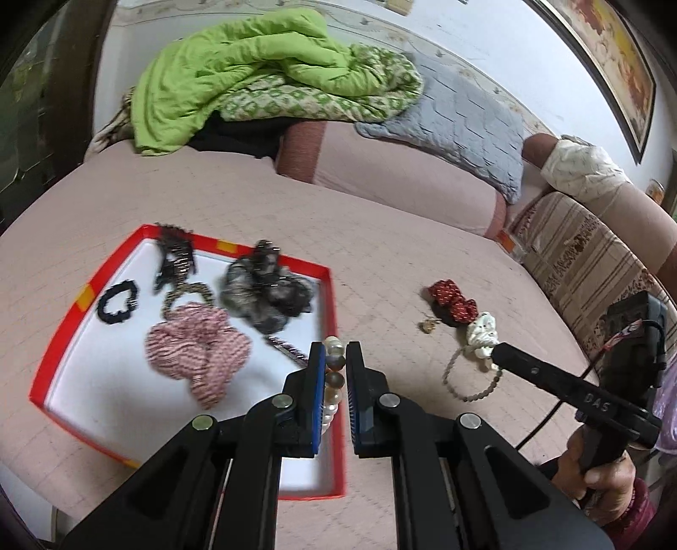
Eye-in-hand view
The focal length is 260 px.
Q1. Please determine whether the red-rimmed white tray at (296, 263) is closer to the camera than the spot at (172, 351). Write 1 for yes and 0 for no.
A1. 0

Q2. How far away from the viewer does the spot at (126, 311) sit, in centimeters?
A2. 19.5 centimeters from the camera.

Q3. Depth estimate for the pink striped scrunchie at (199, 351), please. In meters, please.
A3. Looks like 0.179 meters.

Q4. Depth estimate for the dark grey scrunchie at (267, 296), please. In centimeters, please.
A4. The dark grey scrunchie at (267, 296) sits about 23.6 centimeters away.

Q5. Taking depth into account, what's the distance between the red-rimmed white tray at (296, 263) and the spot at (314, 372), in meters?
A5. roughly 0.241 meters

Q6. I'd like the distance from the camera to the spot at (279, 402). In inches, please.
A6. 3.1 inches, roughly.

